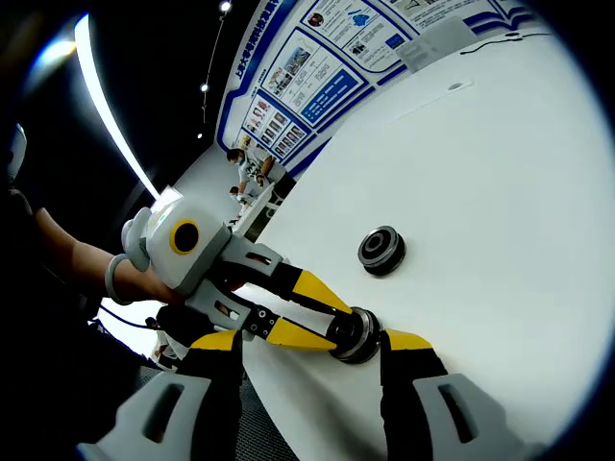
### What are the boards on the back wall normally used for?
Displaying information and pictures

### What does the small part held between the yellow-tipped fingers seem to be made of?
It seems to be made of metal.

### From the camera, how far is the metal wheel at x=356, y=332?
0.13 m.

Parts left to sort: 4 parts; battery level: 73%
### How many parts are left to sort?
There are 4 parts left to sort.

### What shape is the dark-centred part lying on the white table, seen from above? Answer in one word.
Round

